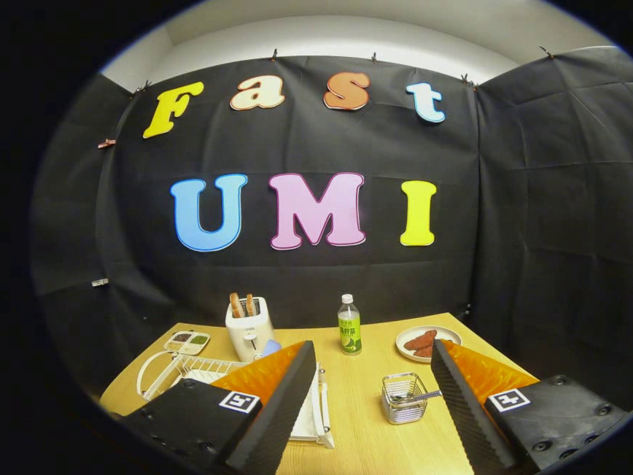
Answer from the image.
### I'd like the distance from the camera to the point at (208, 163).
Roughly 81.9 cm from the viewpoint.

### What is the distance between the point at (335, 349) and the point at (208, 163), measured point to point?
About 87.3 cm, straight-line.

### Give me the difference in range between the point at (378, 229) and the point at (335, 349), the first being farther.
Around 23.1 cm deeper.

